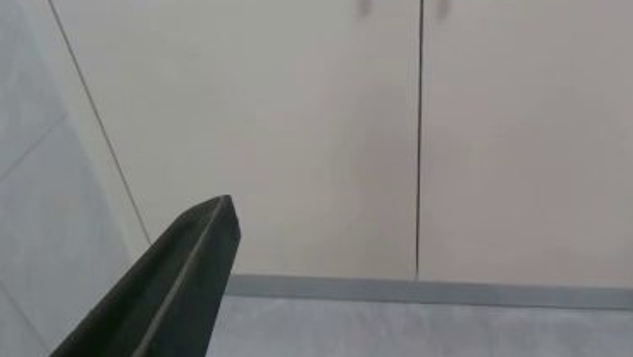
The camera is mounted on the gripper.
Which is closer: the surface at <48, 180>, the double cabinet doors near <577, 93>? The double cabinet doors near <577, 93>
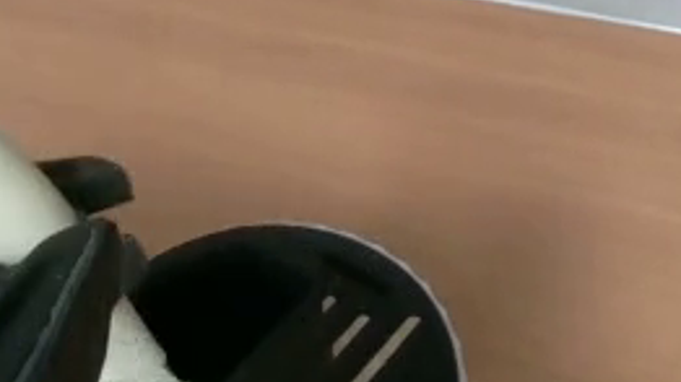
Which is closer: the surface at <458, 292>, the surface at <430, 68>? The surface at <458, 292>
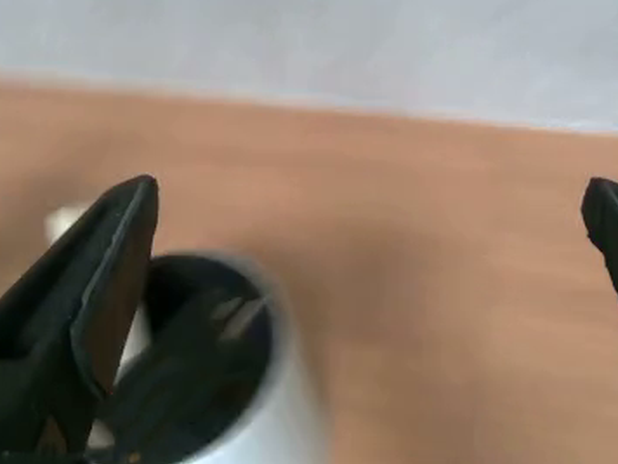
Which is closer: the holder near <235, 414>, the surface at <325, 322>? The holder near <235, 414>
